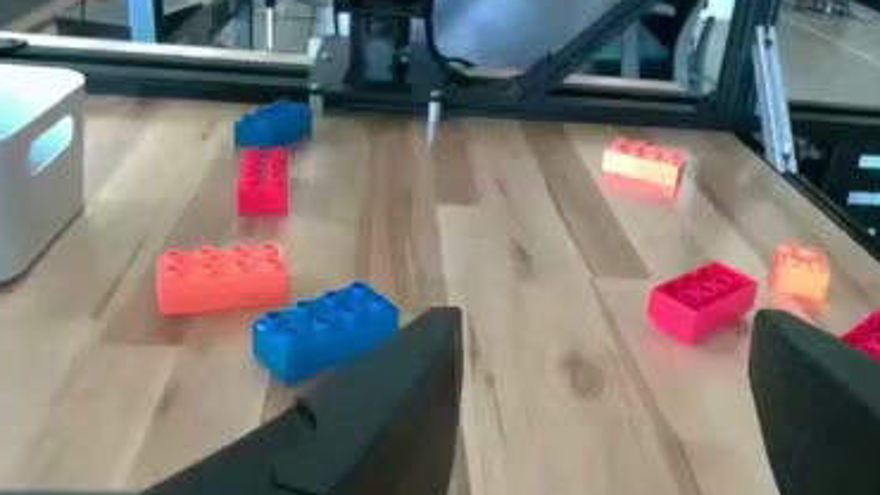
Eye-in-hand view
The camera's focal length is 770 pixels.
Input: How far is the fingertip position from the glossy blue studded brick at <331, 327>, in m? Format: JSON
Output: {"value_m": 0.286}
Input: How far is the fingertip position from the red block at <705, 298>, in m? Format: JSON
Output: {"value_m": 0.336}
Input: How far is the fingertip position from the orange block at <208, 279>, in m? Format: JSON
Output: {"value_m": 0.343}
